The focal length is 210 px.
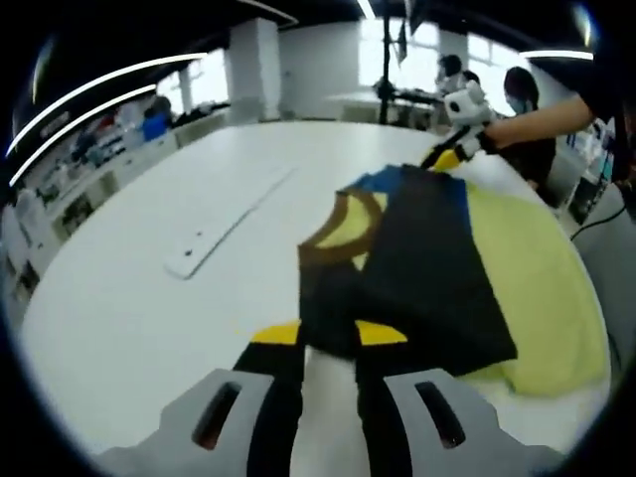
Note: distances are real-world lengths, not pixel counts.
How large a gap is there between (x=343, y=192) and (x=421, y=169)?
155 millimetres

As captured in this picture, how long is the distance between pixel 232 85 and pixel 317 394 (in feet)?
15.376

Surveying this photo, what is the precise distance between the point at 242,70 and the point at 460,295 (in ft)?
14.787

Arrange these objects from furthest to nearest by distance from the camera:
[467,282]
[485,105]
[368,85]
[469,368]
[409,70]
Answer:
[368,85]
[409,70]
[485,105]
[467,282]
[469,368]

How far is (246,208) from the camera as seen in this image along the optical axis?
0.896 ft

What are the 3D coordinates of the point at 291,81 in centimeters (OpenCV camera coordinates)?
(-75.7, -326.2, 367.5)

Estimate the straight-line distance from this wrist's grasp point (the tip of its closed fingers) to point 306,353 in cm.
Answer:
3.5

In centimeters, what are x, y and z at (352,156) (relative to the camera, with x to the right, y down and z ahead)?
(5.3, -15.7, 41.3)

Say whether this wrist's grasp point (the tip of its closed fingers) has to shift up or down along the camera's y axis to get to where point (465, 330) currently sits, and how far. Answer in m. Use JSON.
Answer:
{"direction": "down", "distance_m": 0.020}

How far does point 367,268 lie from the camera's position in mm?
181

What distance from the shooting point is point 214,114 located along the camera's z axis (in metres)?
1.995

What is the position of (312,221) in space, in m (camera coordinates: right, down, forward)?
(-0.017, -0.014, 0.247)

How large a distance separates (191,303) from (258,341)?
0.388ft

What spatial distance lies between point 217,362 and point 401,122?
2.353m

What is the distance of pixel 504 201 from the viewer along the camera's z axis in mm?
275

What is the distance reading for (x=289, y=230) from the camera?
235 mm

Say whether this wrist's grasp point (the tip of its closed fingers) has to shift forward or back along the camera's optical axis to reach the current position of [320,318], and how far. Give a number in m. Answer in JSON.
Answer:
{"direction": "forward", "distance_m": 0.021}

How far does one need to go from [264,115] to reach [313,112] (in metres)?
1.157

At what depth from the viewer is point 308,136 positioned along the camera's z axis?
1.821 ft

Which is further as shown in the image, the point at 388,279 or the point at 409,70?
the point at 409,70

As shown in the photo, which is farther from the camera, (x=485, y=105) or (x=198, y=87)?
(x=198, y=87)

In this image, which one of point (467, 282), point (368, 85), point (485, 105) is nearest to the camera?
point (467, 282)

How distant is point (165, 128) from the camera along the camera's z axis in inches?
59.84

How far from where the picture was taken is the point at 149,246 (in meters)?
0.218

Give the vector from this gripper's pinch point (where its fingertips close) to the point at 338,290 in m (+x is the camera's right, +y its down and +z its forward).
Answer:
(0.012, -0.005, 0.037)

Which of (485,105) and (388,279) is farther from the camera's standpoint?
(485,105)

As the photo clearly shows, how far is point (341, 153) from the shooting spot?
0.426 meters
